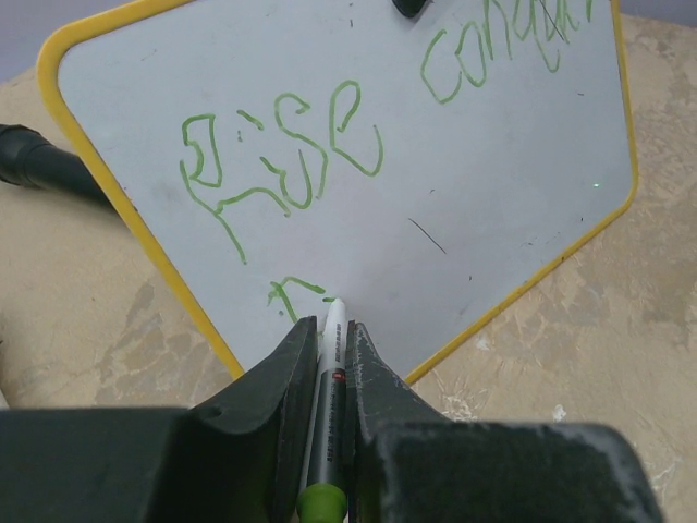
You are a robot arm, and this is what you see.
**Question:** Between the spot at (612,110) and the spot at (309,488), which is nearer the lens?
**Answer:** spot at (309,488)

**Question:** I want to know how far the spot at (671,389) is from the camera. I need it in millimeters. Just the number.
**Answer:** 231

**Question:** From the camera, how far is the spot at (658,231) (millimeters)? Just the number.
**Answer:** 294

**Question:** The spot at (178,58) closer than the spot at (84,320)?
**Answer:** yes

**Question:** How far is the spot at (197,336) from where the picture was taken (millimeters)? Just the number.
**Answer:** 268

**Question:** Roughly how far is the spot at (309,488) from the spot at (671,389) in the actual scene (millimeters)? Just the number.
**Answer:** 235

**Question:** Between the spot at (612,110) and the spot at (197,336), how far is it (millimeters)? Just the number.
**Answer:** 304

